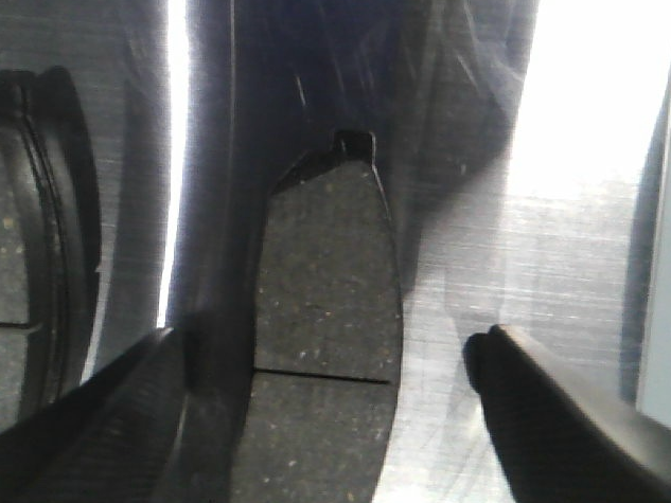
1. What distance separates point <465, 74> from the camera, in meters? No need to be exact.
The depth is 0.13 meters.
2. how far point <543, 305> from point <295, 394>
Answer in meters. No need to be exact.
About 0.06 meters apart.
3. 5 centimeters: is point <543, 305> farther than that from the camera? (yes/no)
yes
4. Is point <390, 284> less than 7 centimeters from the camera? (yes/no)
no
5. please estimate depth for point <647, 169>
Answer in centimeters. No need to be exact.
13 centimeters from the camera.
